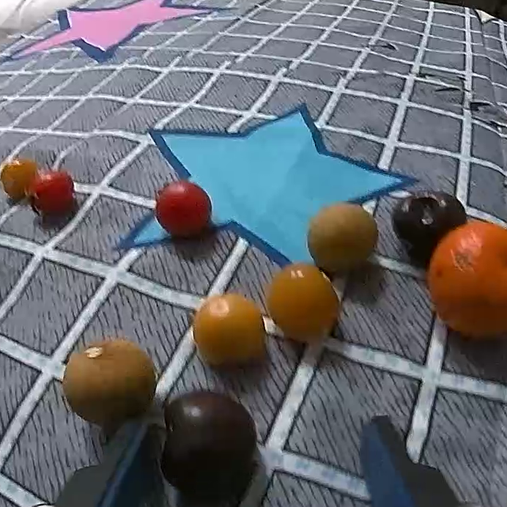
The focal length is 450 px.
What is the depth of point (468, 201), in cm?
18.3
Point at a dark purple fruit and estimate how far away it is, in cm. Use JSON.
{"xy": [422, 218], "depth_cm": 14.8}
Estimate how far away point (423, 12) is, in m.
0.362
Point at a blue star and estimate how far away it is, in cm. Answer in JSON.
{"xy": [267, 179], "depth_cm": 19.4}
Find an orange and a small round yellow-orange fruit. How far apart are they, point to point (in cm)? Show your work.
Orange: pixel (483, 275), depth: about 12.3 cm
Small round yellow-orange fruit: pixel (227, 324), depth: about 13.1 cm
Gap across the image: about 7.8 cm
Depth gap = 13.1 - 12.3 = 0.8 cm
Total distance = sqrt(gap across the image^2 + depth gap^2) = sqrt(7.8^2 + 0.8^2) = 7.8 cm
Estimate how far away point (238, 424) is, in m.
0.111
